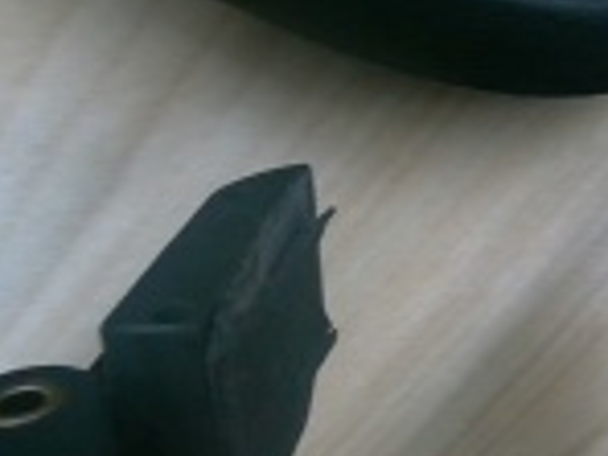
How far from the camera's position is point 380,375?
0.136 meters

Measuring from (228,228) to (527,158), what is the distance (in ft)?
0.213

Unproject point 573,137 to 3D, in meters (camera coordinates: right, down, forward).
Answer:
(0.044, -0.015, 0.140)

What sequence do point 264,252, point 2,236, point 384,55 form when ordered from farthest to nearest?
point 2,236 → point 384,55 → point 264,252

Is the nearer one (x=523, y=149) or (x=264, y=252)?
(x=264, y=252)

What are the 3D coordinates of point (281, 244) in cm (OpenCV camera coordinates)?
(-0.2, 0.2, 9.5)

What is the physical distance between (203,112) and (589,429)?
0.078 m

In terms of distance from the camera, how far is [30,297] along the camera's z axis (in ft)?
0.469

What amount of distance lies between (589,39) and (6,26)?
91mm

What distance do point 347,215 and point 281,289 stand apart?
49 mm

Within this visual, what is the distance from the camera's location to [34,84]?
150 millimetres

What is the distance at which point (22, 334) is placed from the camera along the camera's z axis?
14.2 centimetres

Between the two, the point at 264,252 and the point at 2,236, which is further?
the point at 2,236

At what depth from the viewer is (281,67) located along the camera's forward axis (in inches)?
5.79

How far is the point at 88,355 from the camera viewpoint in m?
0.140

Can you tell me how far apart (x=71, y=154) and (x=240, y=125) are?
0.025m

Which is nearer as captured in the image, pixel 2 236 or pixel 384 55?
pixel 384 55

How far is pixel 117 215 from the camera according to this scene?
144mm

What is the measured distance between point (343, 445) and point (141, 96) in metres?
0.062

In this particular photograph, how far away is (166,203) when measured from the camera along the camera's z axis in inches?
5.67

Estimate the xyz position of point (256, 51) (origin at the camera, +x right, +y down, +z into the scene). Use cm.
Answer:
(-0.7, -2.8, 14.8)

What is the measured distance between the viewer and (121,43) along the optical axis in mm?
150

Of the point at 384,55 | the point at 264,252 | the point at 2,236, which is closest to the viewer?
the point at 264,252
